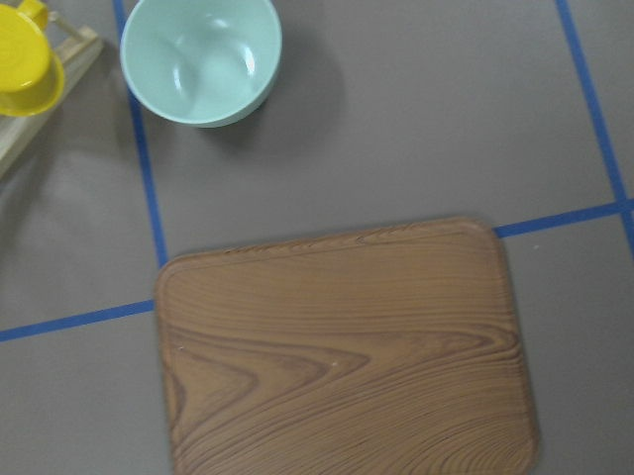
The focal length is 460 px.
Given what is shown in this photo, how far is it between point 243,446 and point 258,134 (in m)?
0.277

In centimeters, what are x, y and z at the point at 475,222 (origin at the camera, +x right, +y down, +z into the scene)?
(13.5, -1.5, 39.2)

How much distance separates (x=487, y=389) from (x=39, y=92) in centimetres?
43.1

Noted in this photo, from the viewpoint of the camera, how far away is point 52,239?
0.439 meters

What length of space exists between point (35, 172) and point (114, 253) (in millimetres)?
118

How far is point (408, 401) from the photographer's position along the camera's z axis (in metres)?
0.382

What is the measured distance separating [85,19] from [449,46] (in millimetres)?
355

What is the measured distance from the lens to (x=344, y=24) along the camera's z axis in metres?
0.429

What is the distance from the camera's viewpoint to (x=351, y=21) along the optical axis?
1.405 feet

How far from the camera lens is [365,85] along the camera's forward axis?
16.55 inches

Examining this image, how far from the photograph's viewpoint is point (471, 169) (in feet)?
1.317

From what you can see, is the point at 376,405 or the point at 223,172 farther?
the point at 223,172

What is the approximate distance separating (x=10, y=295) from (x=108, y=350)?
0.114 meters

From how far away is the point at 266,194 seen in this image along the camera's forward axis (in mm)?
419

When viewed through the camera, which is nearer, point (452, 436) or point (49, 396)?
point (452, 436)

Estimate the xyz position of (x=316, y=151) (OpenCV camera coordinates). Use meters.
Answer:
(-0.001, -0.080, 0.418)

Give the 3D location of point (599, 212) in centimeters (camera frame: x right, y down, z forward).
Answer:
(23.7, -2.3, 38.6)

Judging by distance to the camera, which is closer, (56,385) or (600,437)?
(600,437)

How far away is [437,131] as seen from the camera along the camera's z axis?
408mm

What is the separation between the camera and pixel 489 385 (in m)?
0.377

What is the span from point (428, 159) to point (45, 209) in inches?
14.35
